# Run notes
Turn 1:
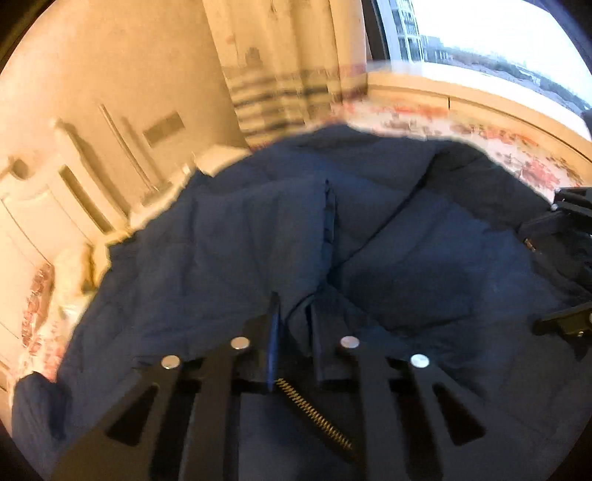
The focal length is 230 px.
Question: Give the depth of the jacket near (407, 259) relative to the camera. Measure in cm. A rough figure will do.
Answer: 13 cm

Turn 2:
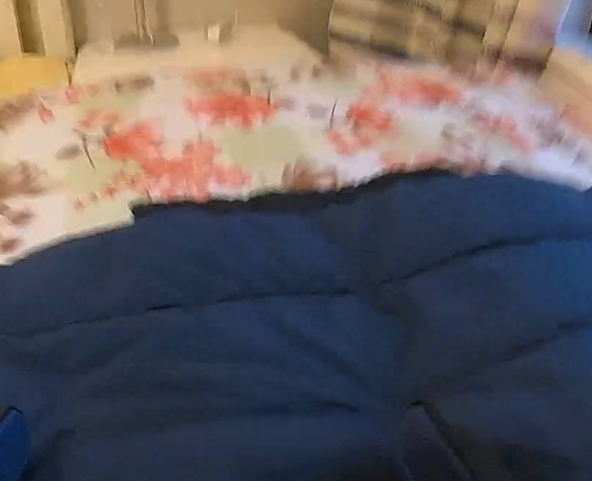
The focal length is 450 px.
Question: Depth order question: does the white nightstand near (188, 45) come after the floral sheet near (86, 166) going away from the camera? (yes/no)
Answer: yes

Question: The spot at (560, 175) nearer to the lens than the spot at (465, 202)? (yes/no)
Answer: no

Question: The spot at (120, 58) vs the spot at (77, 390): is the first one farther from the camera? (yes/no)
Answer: yes

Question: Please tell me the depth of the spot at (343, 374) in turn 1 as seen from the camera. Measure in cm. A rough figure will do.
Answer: 6 cm

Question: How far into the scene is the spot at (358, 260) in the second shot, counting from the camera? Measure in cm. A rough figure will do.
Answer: 18 cm

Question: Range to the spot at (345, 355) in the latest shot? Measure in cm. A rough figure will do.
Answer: 14 cm

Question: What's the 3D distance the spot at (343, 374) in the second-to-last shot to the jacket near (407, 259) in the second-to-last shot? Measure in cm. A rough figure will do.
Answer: 9 cm

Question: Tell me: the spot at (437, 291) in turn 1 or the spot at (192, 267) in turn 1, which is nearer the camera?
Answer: the spot at (437, 291) in turn 1

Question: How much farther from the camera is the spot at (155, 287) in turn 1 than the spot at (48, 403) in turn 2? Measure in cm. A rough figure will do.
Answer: 6 cm

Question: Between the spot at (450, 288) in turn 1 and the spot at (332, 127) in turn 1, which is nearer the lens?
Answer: the spot at (450, 288) in turn 1

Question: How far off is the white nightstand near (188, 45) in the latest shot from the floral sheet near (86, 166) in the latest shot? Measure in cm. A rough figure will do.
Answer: 77 cm

